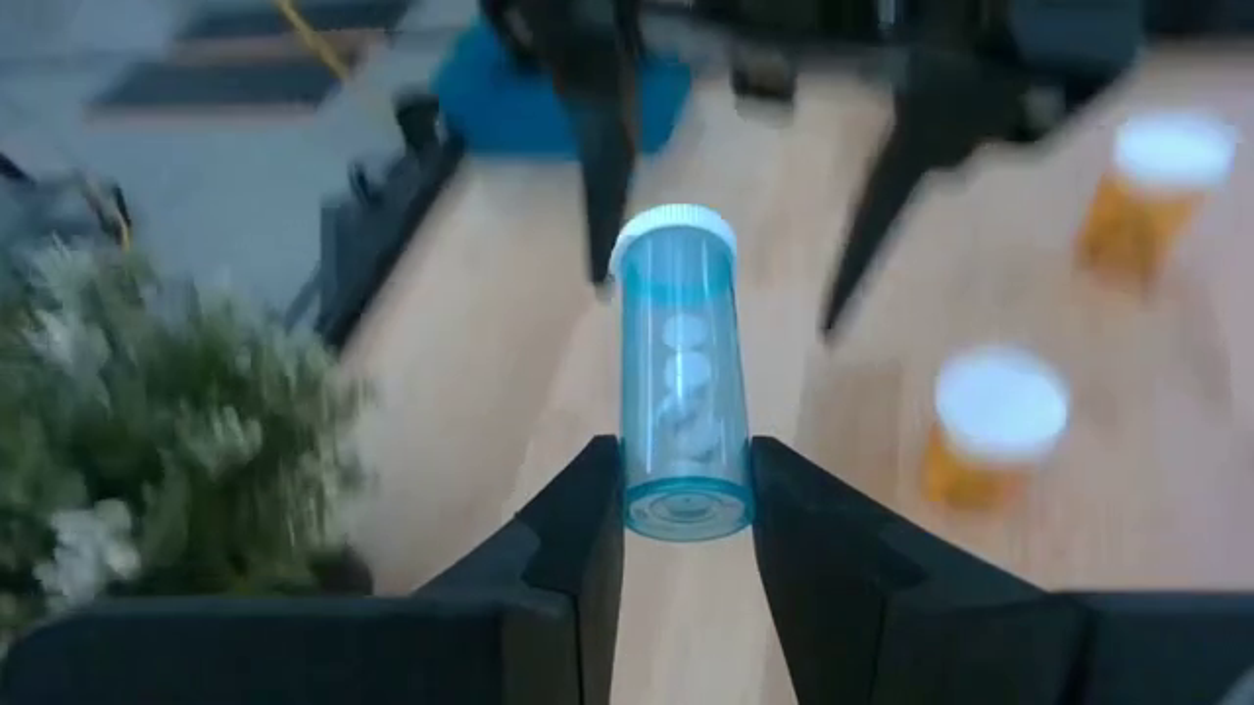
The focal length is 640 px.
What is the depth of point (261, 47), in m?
2.884
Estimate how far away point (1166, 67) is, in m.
0.413
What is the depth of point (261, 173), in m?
2.238
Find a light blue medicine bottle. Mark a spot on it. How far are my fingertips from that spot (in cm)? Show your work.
Where the fingertips would meet: pixel (690, 468), depth ≈ 11.0 cm
Light blue medicine bottle: pixel (682, 373), depth ≈ 10.9 cm
Forward = object depth - fingertip depth = 10.9 - 11.0 = -0.1 cm
Right of the fingertips ≈ -0.1 cm
Down from the fingertips ≈ -1.7 cm
Distance = √(forward² + right² + down²) = √((-0.1)² + (-0.1)² + (-1.7)²) = 1.7 cm
